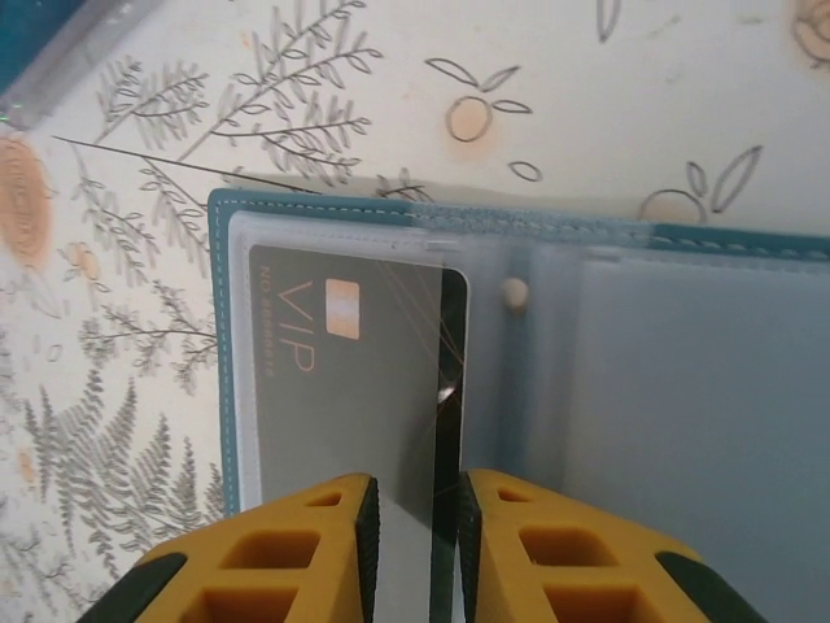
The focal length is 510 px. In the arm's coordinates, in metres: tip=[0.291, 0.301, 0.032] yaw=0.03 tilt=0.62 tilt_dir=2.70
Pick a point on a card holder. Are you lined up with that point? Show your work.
Card holder: at (649, 365)
Spot straight below the gripper: (449, 470)
Gap right in the image: about 0.035 m
Gap up in the image: about 0.026 m
Image right, in the arm's axes = (cos(yaw), sin(yaw)) = (cos(0.03), sin(0.03)) = (1.000, 0.030)
Image up, in the arm's axes = (-sin(yaw), cos(yaw)) = (-0.030, 1.000)
Move = gap right * image right + gap up * image up = 0.035 * (1.000, 0.030) + 0.026 * (-0.030, 1.000) = (0.034, 0.027) m
Goal = tip + move = (0.291, 0.301) + (0.034, 0.027) = (0.325, 0.328) m
Distance to move = sqrt(0.034^2 + 0.027^2) = 0.043 m
Lined up (within 0.02 m)? 0.043 >= 0.02, so no
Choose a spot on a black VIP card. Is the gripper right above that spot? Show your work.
Black VIP card: at (326, 377)
Spot straight below the gripper: (449, 470)
Gap right in the image: about -0.032 m
Gap up in the image: about 0.014 m
Image right, in the arm's axes = (cos(yaw), sin(yaw)) = (cos(0.03), sin(0.03)) = (1.000, 0.030)
Image up, in the arm's axes = (-sin(yaw), cos(yaw)) = (-0.030, 1.000)
Move = gap right * image right + gap up * image up = -0.032 * (1.000, 0.030) + 0.014 * (-0.030, 1.000) = (-0.032, 0.013) m
Goal = tip + move = (0.291, 0.301) + (-0.032, 0.013) = (0.259, 0.314) m
Distance to move = sqrt((-0.032)^2 + 0.013^2) = 0.035 m
Lined up (within 0.02 m)? 0.035 >= 0.02, so no
